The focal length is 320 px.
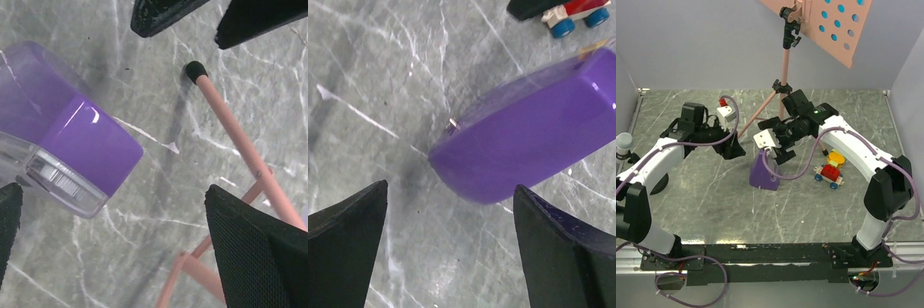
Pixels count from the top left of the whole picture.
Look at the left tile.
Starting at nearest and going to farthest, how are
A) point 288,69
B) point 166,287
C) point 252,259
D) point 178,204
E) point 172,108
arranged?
1. point 252,259
2. point 166,287
3. point 172,108
4. point 178,204
5. point 288,69

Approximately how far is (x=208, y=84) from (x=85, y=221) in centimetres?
19.6

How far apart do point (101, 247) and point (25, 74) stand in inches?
7.93

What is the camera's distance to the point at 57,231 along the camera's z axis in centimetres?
32.5

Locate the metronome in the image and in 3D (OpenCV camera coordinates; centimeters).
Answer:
(57,132), at (-3.4, -0.7, 11.1)

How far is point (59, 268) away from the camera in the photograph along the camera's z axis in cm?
33.5

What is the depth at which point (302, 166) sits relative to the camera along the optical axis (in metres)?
0.513

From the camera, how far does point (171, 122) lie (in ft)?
1.224

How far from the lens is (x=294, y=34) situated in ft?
1.475

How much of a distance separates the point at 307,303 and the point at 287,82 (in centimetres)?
43.8

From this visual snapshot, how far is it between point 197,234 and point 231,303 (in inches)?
12.43

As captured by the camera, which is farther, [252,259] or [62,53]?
[62,53]

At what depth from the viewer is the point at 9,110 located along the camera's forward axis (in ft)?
0.916

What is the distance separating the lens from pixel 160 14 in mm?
141

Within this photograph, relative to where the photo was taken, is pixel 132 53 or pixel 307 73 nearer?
pixel 132 53

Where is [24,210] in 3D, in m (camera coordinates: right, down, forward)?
(-0.128, 0.056, 0.303)

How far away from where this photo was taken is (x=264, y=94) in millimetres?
441

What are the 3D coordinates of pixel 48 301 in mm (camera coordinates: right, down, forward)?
(-115, 160, 335)
